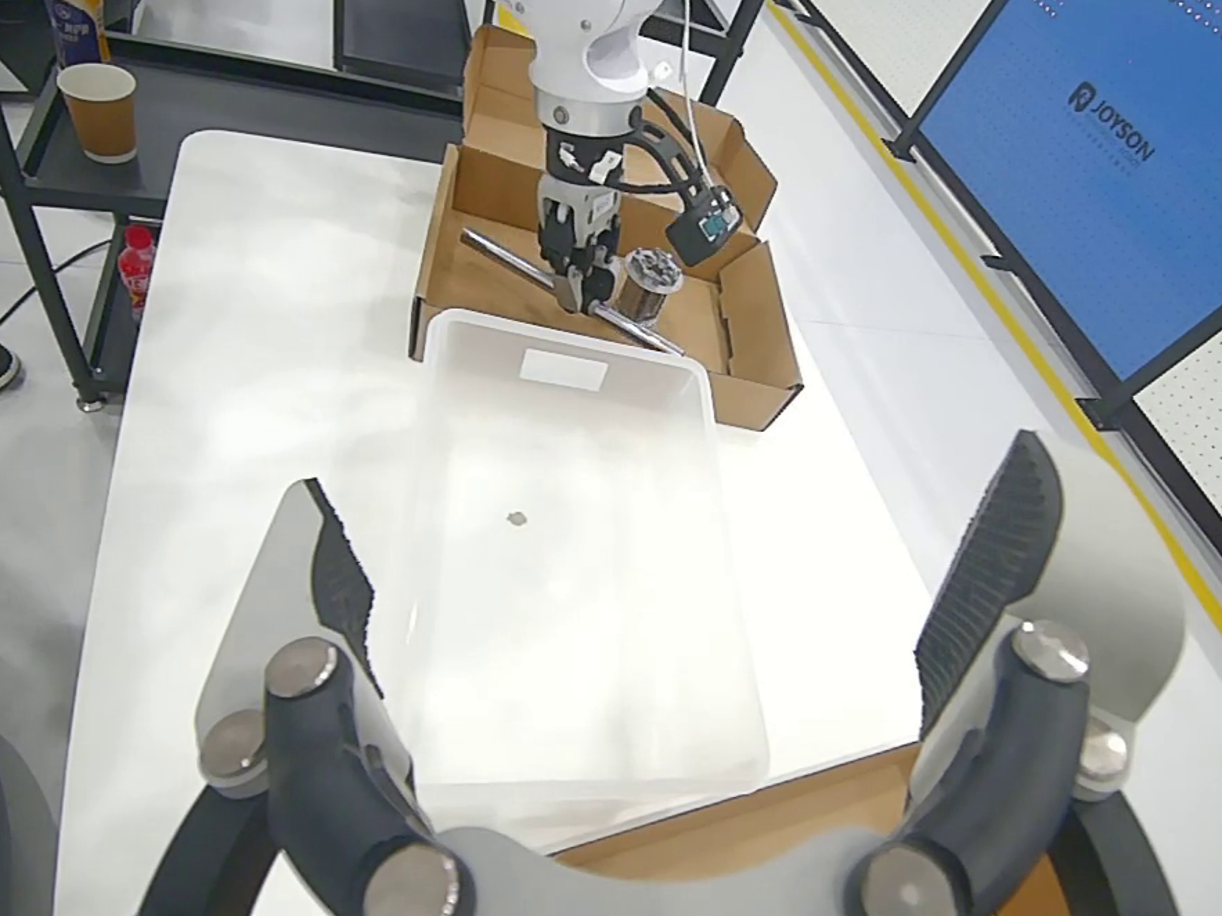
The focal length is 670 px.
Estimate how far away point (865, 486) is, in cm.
60.2
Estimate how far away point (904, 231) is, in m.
2.208
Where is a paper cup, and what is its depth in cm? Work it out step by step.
Location: (97, 90)
Opposite edges: (96, 62), (96, 161)
Span in the image = 161 - 62 = 99 px
Actual span ≈ 10.4 cm
Distance from the camera = focal length × actual span / span in the image = 670 × 10.4 / 99 = 70.4 cm
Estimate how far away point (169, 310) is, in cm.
44.0
